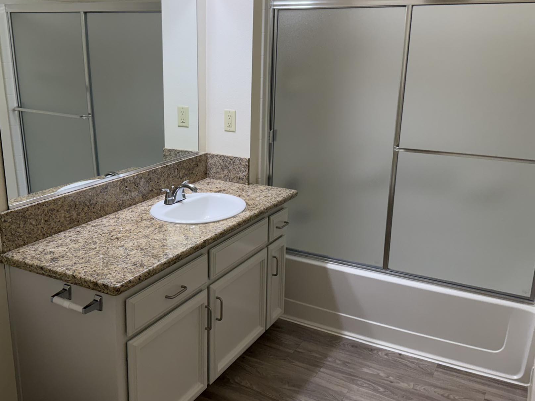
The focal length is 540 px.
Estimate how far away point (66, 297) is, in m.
1.765
